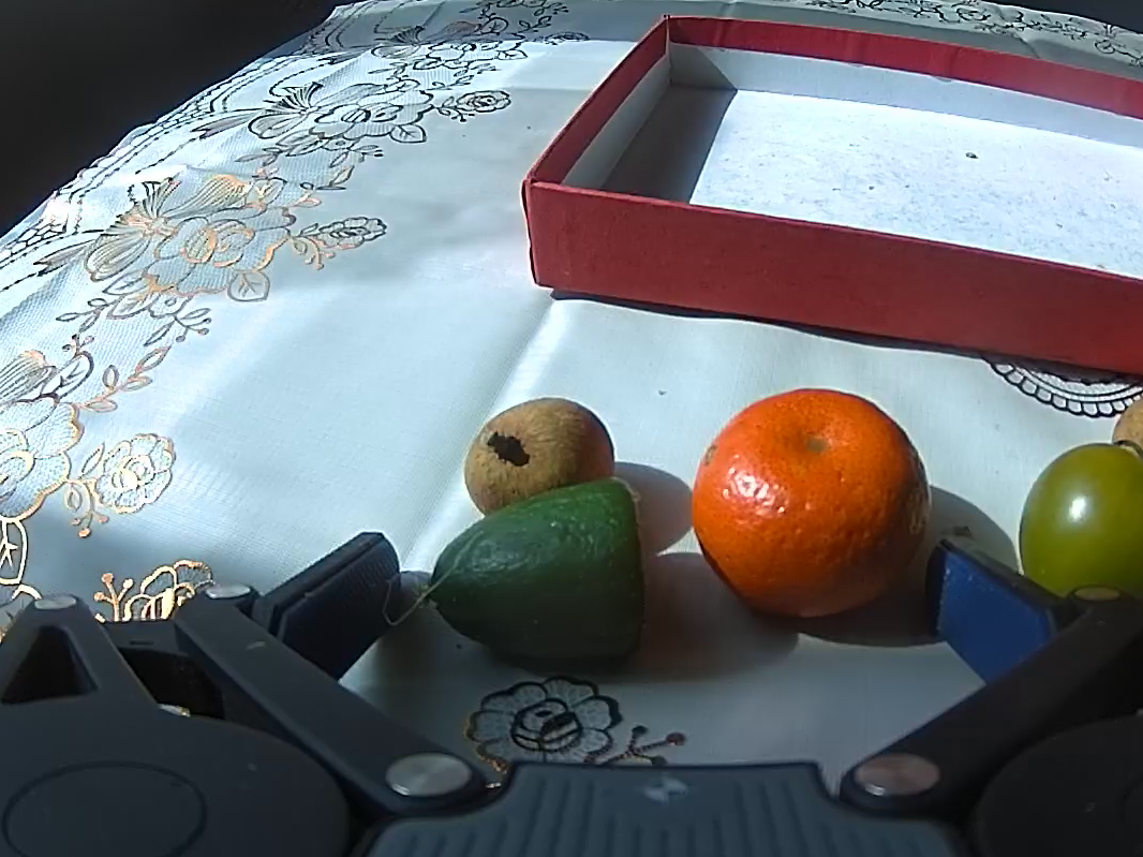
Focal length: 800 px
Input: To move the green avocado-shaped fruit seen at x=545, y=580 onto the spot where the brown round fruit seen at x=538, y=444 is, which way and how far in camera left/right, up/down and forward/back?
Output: 0.2 inches left / 0.8 inches up / 1.0 inches forward
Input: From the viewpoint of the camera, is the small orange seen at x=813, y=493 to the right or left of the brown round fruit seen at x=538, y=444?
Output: right
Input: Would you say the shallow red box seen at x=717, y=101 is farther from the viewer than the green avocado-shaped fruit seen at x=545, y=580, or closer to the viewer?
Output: farther
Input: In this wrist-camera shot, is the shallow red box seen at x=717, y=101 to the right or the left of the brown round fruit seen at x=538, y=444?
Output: right
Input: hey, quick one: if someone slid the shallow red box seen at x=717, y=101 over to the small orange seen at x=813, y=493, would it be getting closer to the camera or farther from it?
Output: closer
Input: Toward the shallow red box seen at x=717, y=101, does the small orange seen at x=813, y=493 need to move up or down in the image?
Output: up
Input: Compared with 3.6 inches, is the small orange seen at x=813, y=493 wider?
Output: no
